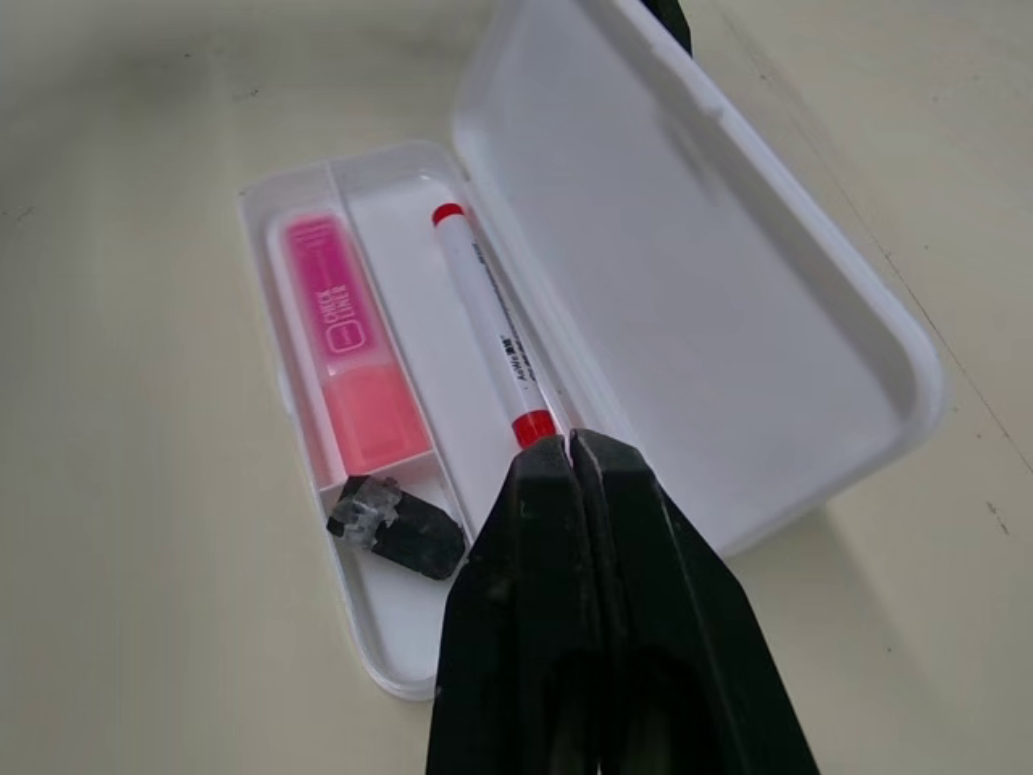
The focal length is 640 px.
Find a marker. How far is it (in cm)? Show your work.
Position in the image: (501, 343)
Edge pixels: (475, 330), (511, 315)
Size in pixels = √((511 - 475)² + (330 - 315)²) = 39 px
Actual size ≈ 1.3 cm
Depth = focal length · actual size / size in pixels = 640 · 1.3 / 39 = 21.3 cm
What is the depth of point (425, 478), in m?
0.196
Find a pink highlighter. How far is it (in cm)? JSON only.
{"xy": [372, 428], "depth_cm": 19.4}
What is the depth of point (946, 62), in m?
0.343
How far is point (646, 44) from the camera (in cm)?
16.7
